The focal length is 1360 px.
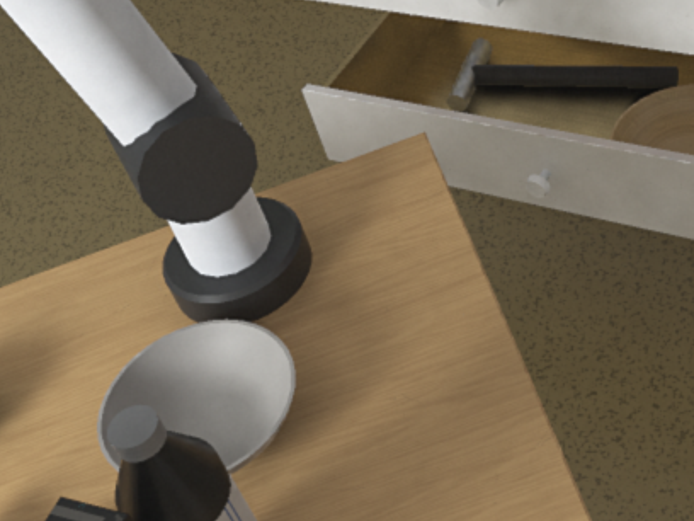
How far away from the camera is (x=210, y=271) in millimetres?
1025

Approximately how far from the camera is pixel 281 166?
7.063 ft

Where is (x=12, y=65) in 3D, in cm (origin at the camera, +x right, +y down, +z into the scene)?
(-63.1, -36.7, 259.1)

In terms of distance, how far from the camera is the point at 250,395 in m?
0.97

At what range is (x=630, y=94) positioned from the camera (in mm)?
1625

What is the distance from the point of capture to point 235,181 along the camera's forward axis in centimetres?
95.7

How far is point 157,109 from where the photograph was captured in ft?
3.00

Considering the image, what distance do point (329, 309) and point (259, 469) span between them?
0.15 meters

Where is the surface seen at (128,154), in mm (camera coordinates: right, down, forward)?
(-150, -73, 939)

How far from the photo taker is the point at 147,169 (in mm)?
922

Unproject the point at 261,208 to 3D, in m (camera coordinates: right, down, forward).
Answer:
(-0.067, -0.041, 1.067)

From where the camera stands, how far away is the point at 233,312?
1018mm

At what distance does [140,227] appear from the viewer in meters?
2.15
